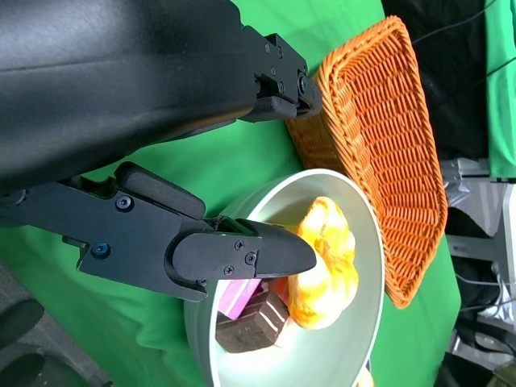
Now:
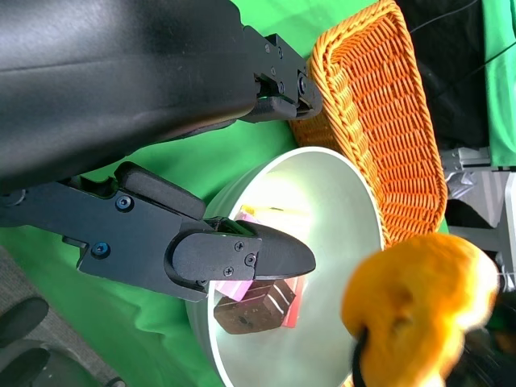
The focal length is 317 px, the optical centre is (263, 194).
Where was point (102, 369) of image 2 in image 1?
[96, 372]
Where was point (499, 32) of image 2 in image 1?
[501, 45]
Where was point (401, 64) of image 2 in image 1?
[404, 80]
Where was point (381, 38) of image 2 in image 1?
[386, 54]
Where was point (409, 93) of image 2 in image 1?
[412, 109]
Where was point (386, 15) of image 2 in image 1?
[391, 32]
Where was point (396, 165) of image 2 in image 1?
[397, 179]
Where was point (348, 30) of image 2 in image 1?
[354, 49]
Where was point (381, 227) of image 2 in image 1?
[383, 246]
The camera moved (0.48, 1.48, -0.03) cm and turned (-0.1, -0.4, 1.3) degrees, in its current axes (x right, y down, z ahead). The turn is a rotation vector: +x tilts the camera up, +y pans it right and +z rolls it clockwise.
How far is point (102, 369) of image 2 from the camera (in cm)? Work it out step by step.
Same point in image 1: (96, 372)
Lens distortion: small
With the camera's turn undone = (96, 372) rotated by (0.1, 0.4, -1.3) degrees = (103, 374)
Parallax in y = 374 − 369 = 5 px, too small to triangulate
Depth by eye ≈ 87.6 cm
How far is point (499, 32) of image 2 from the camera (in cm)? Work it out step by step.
Same point in image 1: (501, 45)
Lens distortion: small
With the camera's turn undone = (501, 45) rotated by (0.1, 0.4, -1.3) degrees = (501, 38)
Parallax in y = 38 − 32 = 6 px, too small to triangulate
Depth by eye ≈ 72.9 cm
